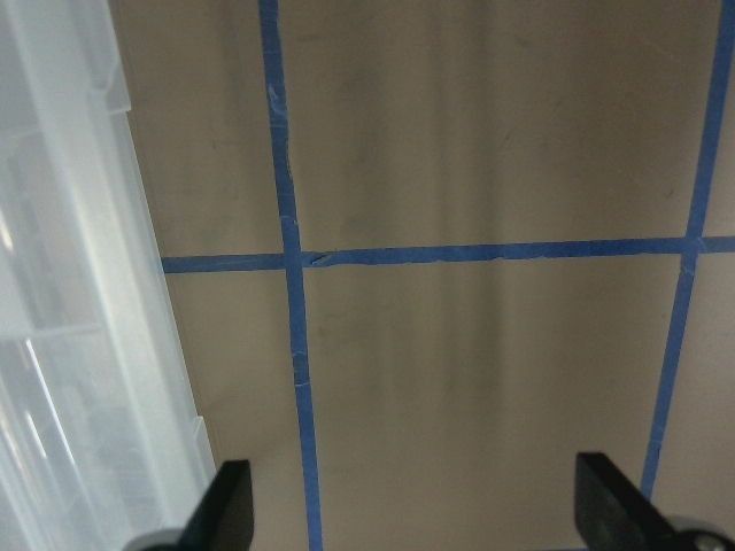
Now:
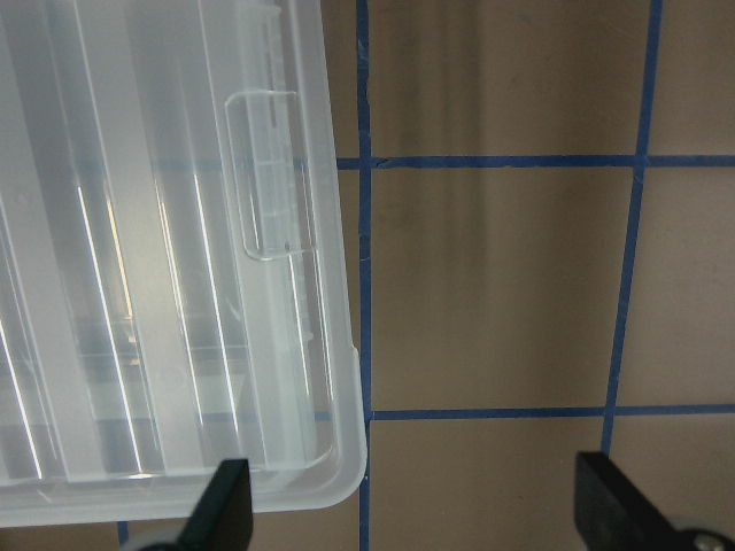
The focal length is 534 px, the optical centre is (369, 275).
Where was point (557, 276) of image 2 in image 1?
[569, 396]
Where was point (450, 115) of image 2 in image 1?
[415, 190]
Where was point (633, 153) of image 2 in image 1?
[682, 235]
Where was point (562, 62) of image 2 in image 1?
[582, 108]
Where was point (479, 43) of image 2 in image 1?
[455, 83]
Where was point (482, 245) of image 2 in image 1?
[466, 361]
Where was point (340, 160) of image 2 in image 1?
[256, 257]
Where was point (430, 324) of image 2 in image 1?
[396, 459]
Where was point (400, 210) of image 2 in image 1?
[347, 321]
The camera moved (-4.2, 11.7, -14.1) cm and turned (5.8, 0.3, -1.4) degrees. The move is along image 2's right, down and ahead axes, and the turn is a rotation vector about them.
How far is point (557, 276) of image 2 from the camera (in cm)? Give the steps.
Match in image 1: (569, 396)
Lens distortion: small
Without the rotation = (569, 396) rotated by (-5.8, -0.3, 1.4) degrees = (568, 459)
Parallax in y = 459 - 276 = 183 px
Pixels from centre = 459 - 275 = 184 px
Depth = (focal length · move down - pixels from centre · move ahead) / parallax = (534 · 11.7 - 184 · (-14.1)) / 183 = (6247.8 - (-2594.4)) / 183 = 8842.2 / 183 = 48.3 cm
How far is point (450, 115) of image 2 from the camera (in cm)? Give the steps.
Match in image 1: (415, 190)
Lens distortion: small
Without the rotation = (415, 190) rotated by (-5.8, -0.3, 1.4) degrees = (413, 246)
Parallax in y = 246 - 115 = 131 px
Pixels from centre = 246 - 275 = -29 px
Depth = (focal length · move down - pixels from centre · move ahead) / parallax = (534 · 11.7 - (-29) · (-14.1)) / 131 = (6247.8 - 408.9) / 131 = 5838.9 / 131 = 44.6 cm
